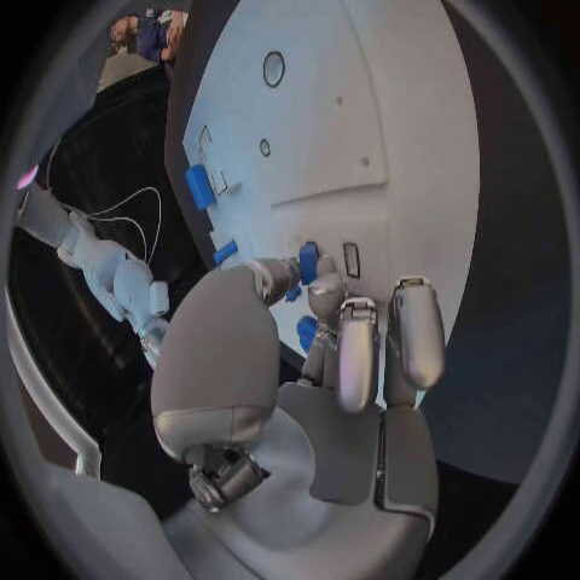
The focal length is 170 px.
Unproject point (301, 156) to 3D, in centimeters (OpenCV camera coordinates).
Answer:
(0.6, -7.3, 9.7)

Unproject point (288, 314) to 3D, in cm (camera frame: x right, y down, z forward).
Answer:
(-0.7, 3.1, 25.7)

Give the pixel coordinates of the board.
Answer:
[363,109]

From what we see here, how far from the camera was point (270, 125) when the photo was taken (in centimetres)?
9.7

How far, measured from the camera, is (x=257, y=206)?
16.5 centimetres

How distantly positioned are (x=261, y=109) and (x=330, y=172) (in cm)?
6.9

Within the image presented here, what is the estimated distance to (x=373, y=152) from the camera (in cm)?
6.7

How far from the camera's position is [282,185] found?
12.3cm

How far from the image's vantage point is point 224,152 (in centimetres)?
14.7

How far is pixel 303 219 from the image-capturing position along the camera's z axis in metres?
0.128

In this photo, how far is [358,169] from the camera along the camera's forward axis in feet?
0.254

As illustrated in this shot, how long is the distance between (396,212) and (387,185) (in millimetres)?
13

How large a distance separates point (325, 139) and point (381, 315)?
0.112 metres

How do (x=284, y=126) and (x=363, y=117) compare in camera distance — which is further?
(x=284, y=126)

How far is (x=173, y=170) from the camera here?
0.374m

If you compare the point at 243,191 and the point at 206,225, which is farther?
the point at 206,225

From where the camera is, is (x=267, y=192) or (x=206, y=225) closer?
(x=267, y=192)

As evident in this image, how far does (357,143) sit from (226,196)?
19.1 cm
